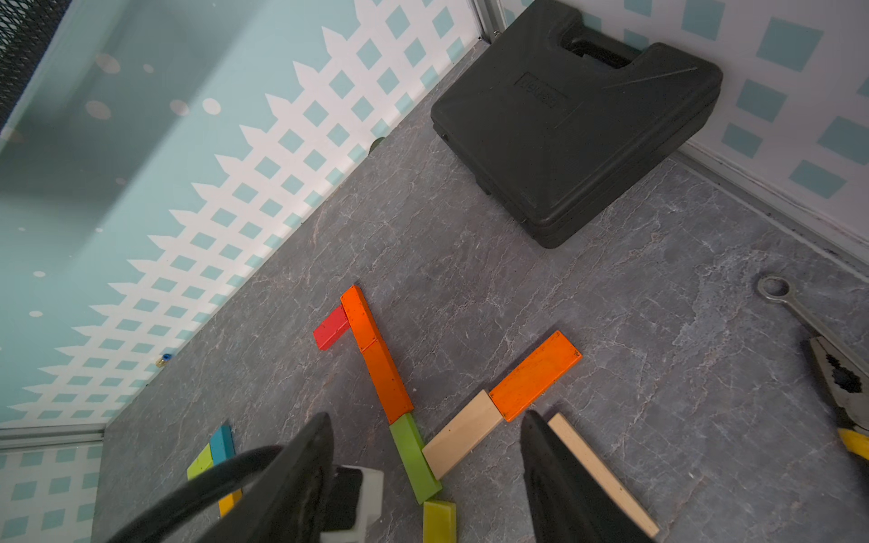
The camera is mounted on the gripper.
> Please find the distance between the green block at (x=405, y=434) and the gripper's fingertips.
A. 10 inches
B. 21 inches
A
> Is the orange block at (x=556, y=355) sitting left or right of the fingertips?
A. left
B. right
B
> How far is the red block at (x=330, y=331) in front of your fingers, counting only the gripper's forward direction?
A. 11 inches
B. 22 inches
A
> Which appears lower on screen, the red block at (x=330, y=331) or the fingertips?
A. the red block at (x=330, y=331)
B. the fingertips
B
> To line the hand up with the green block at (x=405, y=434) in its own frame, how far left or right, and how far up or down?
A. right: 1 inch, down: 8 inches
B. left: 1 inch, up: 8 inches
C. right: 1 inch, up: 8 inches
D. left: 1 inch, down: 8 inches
D
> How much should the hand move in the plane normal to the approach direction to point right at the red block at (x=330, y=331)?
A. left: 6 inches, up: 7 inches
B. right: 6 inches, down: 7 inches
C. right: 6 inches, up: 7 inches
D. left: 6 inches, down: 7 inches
D
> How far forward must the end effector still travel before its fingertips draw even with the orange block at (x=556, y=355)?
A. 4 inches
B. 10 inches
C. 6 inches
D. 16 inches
C
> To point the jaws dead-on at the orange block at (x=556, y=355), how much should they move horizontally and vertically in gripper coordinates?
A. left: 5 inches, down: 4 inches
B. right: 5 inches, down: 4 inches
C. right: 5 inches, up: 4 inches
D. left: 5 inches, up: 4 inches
B
